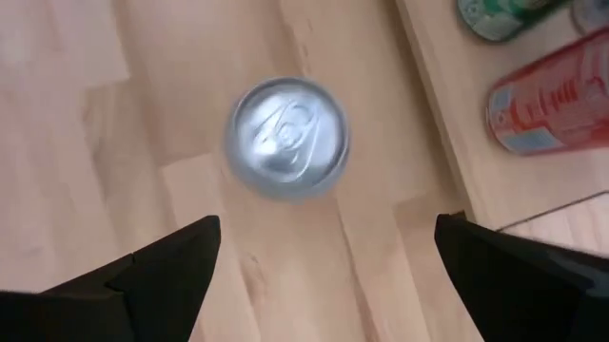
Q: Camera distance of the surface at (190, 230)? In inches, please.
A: ~3.6 in
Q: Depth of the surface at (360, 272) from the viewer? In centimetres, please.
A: ~26.1 cm
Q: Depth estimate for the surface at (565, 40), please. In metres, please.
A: ~0.235 m
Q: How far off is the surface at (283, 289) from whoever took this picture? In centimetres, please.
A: ~25.5 cm
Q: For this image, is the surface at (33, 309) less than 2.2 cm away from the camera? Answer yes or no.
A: no
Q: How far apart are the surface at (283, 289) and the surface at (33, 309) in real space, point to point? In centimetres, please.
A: ~22.8 cm
